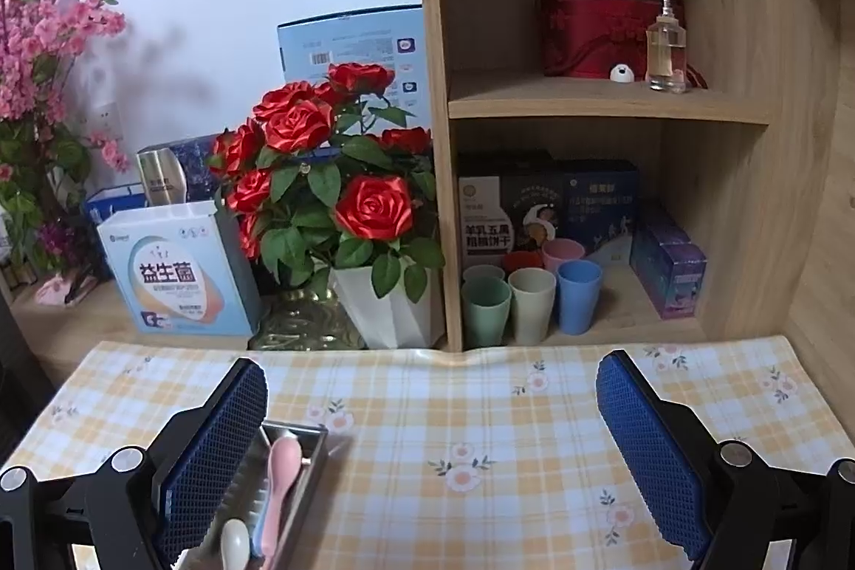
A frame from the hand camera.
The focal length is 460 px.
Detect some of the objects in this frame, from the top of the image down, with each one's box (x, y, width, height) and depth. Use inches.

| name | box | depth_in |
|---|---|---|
| white and blue box | [277, 5, 155, 123] | 27.8 |
| red rose plant | [210, 63, 234, 240] | 17.9 |
| dark blue box | [137, 134, 82, 72] | 29.1 |
| dark blue box | [559, 159, 80, 107] | 31.3 |
| dark blue box | [83, 184, 64, 41] | 34.5 |
| white and blue box | [97, 201, 165, 135] | 27.5 |
| purple box | [632, 208, 75, 111] | 25.9 |
| plastic cup | [541, 238, 45, 34] | 28.5 |
| plastic cup | [501, 250, 42, 24] | 29.4 |
| plastic cup | [557, 259, 46, 76] | 27.2 |
| plastic cup | [508, 268, 49, 78] | 26.8 |
| plastic cup | [461, 277, 51, 71] | 25.9 |

